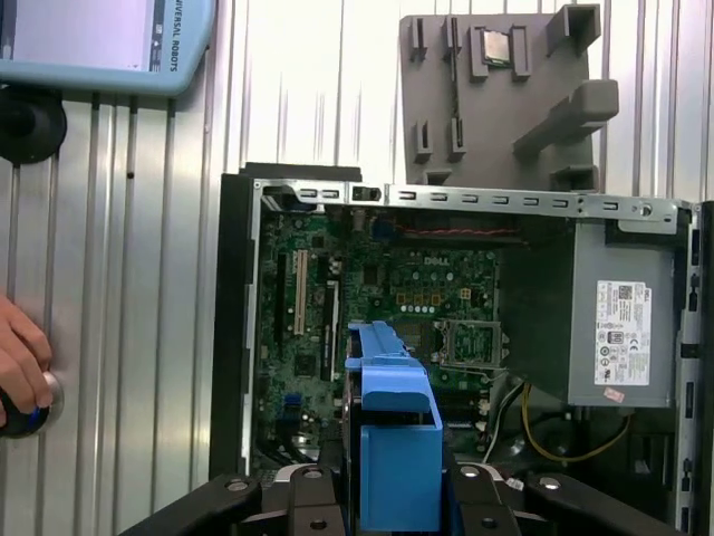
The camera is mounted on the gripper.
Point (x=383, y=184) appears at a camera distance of 12 inches.
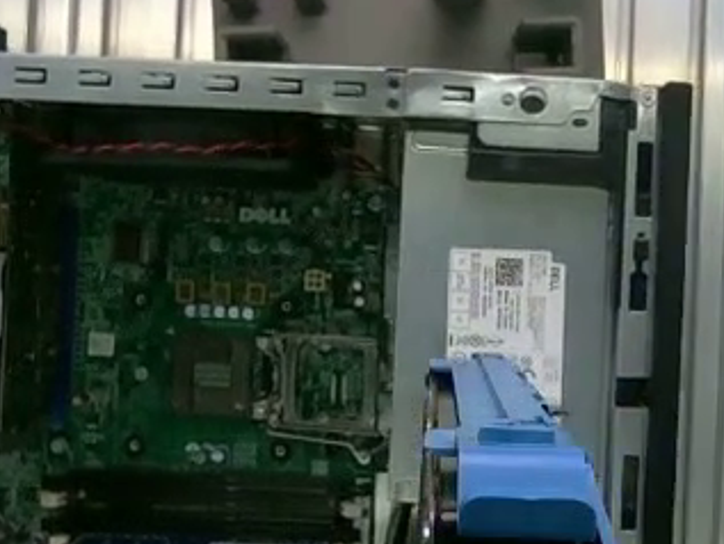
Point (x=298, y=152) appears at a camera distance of 13 inches.
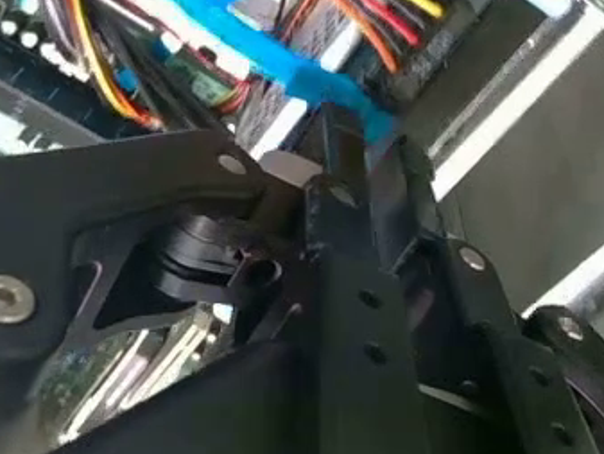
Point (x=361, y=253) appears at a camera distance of 4 inches.
